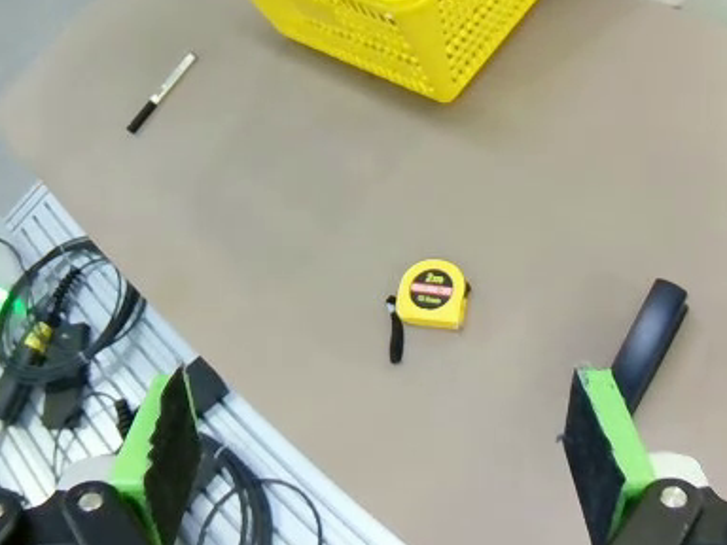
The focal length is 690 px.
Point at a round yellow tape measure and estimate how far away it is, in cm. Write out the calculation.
Pixel: (434, 288)
Endpoints: (392, 321), (465, 280)
Apparent span = sqrt((465 - 392)**2 + (321 - 280)**2) = 84 px
Physical span ~ 7.4 cm
Depth = focal length * physical span / apparent span = 690 * 7.4 / 84 = 60.8 cm
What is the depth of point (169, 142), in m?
0.830
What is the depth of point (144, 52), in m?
0.958
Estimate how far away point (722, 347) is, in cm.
49.6
